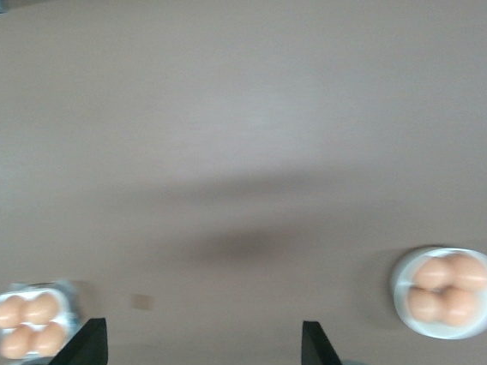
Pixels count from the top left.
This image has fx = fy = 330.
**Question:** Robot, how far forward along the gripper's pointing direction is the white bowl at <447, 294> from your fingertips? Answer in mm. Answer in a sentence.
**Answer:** The approach-axis offset between the TCP and the white bowl at <447, 294> is 244 millimetres.

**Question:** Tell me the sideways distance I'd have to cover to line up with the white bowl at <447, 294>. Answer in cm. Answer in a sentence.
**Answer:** Lining my fingers up with the white bowl at <447, 294> takes a sideways move of 29.0 centimetres right.

